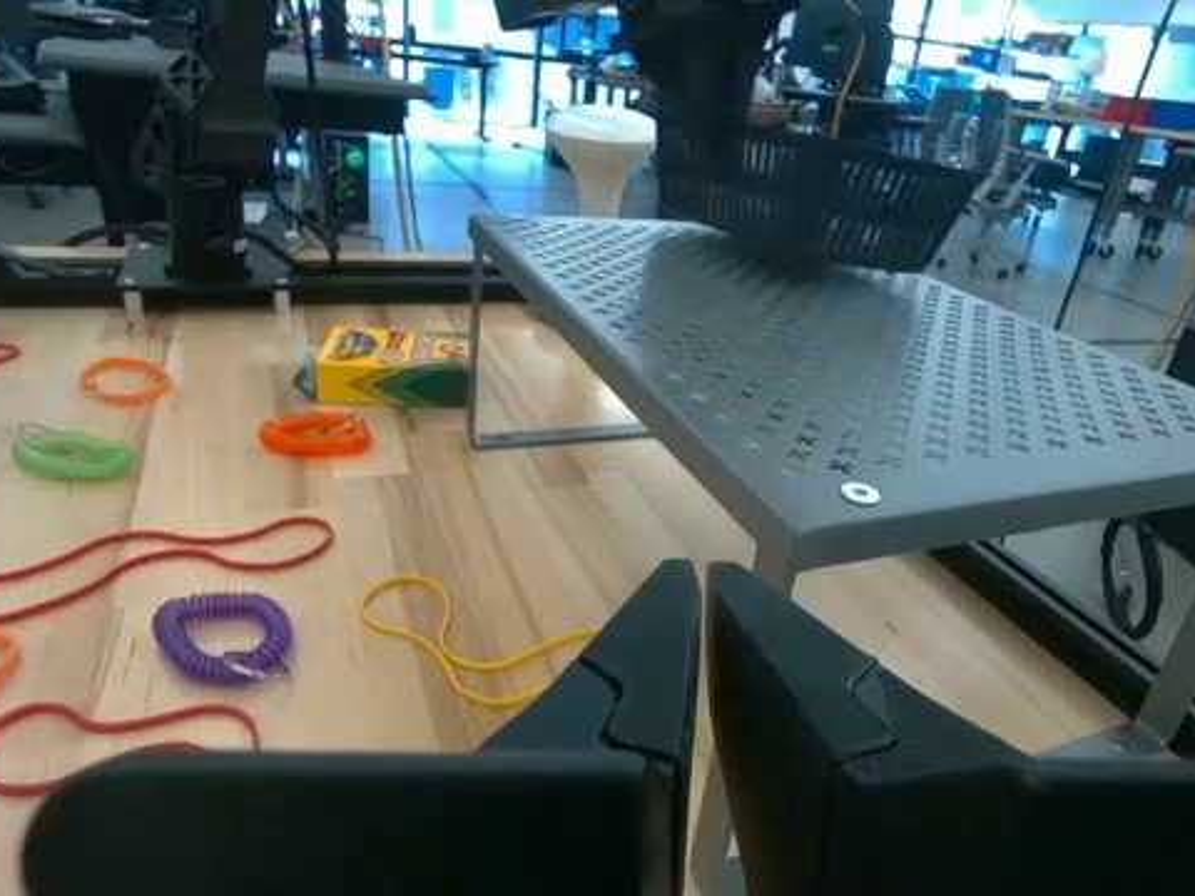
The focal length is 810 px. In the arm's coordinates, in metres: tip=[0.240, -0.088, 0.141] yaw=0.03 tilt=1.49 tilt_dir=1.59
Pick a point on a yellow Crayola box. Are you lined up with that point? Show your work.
Yellow Crayola box: at (384, 364)
Where the gripper would land if lowered straight down: below the picture
Error right in the picture ≈ -0.158 m
Error up in the picture ≈ 0.400 m
Picture right, in the arm's axes = (cos(yaw), sin(yaw)) = (cos(0.03), sin(0.03)) = (1.000, 0.030)
Picture up, in the arm's axes = (-sin(yaw), cos(yaw)) = (-0.030, 1.000)
Move = error right × picture right + error up × picture up = -0.158 × (1.000, 0.030) + 0.400 × (-0.030, 1.000) = (-0.170, 0.395) m
Goal = tip + move = (0.240, -0.088) + (-0.170, 0.395) = (0.070, 0.307) m
Distance to move = √((-0.170)² + 0.395²) = 0.430 m
Lined up (within 0.02 m)? 0.430 ≥ 0.02, so no
